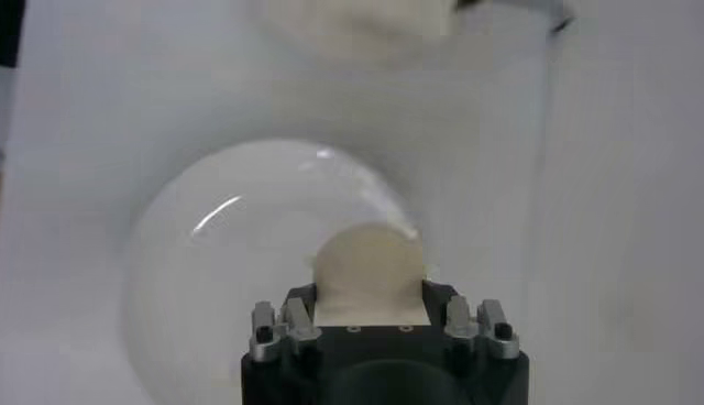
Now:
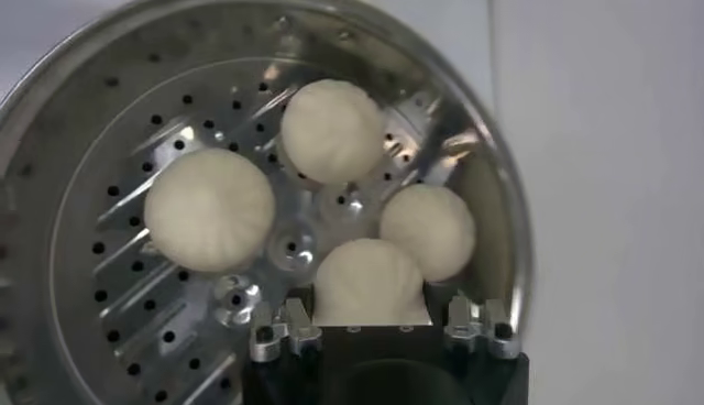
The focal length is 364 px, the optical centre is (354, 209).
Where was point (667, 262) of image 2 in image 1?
out of view
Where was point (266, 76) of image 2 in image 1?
out of view
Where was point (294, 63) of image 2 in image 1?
out of view
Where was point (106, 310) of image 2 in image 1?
out of view
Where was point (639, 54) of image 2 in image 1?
out of view
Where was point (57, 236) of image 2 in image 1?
out of view
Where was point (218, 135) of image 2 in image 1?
out of view
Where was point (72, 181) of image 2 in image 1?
out of view
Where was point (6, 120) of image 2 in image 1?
out of view
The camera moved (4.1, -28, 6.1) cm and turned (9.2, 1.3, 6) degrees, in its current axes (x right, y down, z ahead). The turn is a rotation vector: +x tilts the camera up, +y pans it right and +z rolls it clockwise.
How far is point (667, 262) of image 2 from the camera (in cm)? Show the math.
In image 1: out of view, so can't triangulate
Depth ≈ 36.8 cm
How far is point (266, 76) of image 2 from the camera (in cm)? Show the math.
In image 1: out of view, so can't triangulate
Depth ≈ 27.1 cm
